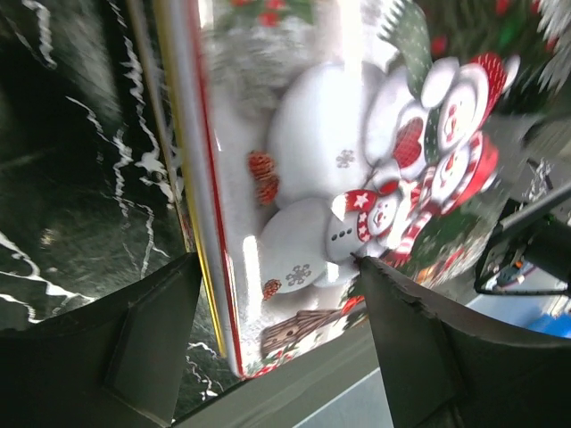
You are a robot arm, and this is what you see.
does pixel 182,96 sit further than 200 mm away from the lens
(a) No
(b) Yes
a
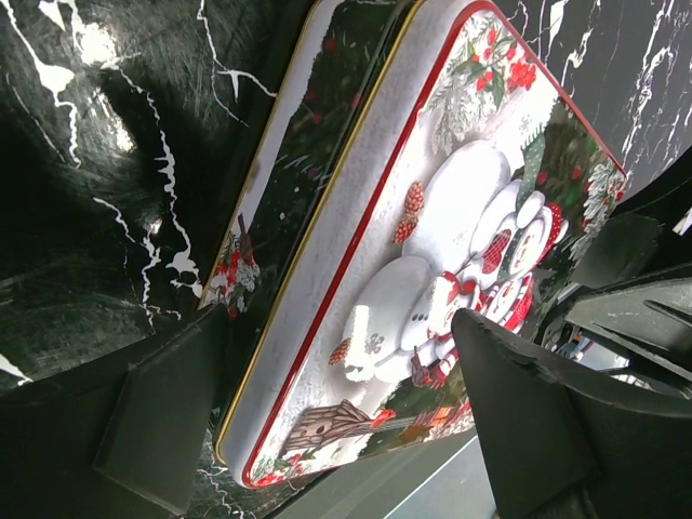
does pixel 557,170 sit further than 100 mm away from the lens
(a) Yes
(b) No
a
